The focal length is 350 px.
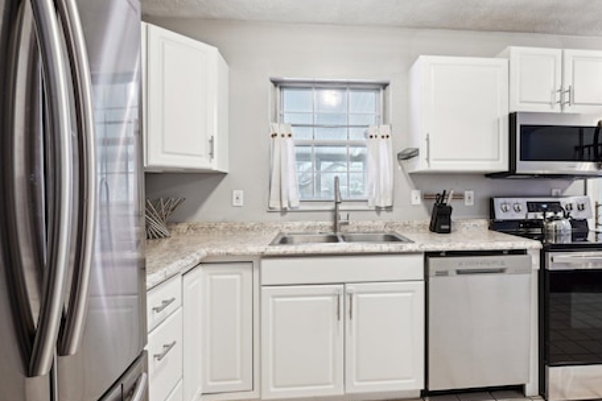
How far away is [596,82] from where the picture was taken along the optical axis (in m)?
2.14

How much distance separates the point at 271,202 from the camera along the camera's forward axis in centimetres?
255

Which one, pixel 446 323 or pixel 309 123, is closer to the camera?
pixel 446 323

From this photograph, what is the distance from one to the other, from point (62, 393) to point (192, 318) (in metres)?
1.05

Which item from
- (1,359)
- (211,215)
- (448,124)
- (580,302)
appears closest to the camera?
(1,359)

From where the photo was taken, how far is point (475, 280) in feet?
6.10

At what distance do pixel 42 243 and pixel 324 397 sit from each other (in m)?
1.75

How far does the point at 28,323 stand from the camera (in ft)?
2.17

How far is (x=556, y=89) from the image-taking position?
2.14 meters

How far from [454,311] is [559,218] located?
1183 millimetres

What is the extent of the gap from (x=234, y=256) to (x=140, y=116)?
100 cm

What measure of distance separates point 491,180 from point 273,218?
65.0 inches

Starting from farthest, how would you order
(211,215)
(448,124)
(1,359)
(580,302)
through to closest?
(211,215), (448,124), (580,302), (1,359)

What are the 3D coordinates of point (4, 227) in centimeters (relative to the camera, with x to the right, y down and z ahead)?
(-47, 4, 63)

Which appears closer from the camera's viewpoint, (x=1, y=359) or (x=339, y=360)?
(x=1, y=359)

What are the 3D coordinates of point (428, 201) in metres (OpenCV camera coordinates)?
(0.97, 0.00, 2.54)

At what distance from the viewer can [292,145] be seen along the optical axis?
2547 millimetres

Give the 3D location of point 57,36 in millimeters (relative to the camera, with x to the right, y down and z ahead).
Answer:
(-389, -269, 627)

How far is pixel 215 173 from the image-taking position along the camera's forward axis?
8.50 feet

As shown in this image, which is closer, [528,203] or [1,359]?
[1,359]

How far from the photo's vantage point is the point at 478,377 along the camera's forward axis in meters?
1.88

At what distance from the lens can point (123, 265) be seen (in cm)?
96

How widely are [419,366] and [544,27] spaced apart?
253 centimetres
